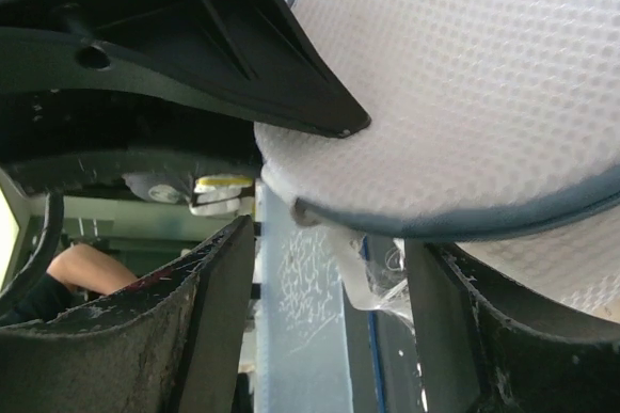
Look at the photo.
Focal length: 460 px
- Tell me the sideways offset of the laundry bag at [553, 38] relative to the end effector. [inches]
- right by 2.3 in
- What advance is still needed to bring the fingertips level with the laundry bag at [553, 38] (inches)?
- 0.8 in
